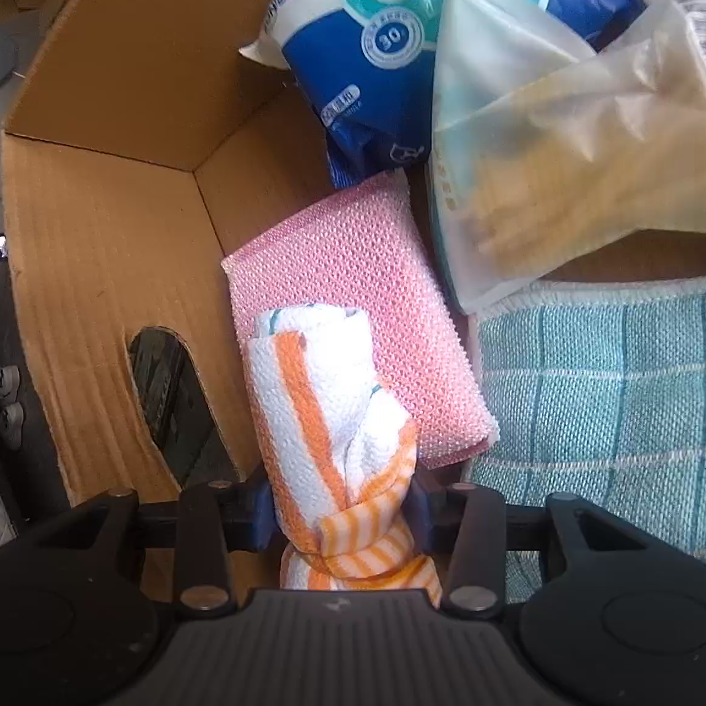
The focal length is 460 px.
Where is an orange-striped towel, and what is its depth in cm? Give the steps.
Pixel: (336, 437)
Endpoints: (267, 470), (415, 447)
Size in pixels = sqrt((415 - 267)^2 + (470 - 447)^2) = 150 px
True size: about 3.9 cm
Distance = focal length * true size / size in pixels = 460 * 3.9 / 150 = 12.0 cm
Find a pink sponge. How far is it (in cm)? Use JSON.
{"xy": [353, 249], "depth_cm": 16.9}
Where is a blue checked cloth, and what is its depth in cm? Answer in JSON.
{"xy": [669, 404], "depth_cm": 11.1}
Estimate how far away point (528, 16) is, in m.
0.10
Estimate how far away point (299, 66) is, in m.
0.14
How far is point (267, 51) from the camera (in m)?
0.15
